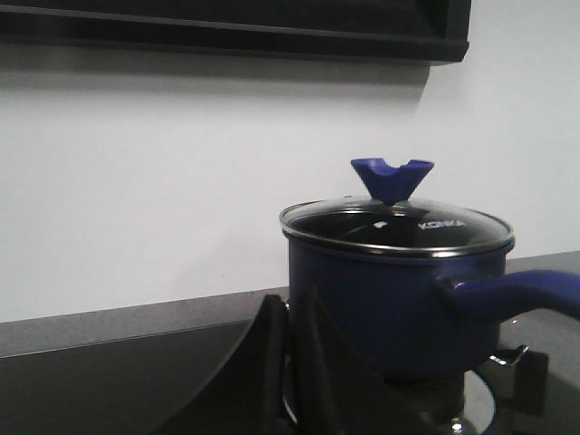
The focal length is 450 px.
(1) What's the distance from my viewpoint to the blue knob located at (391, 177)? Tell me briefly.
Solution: About 0.315 meters from the camera.
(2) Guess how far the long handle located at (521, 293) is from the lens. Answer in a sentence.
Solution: I'd estimate 0.211 meters.
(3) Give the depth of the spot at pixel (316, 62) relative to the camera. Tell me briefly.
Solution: Close to 0.577 meters.
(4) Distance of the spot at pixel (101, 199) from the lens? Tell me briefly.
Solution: 0.514 meters.
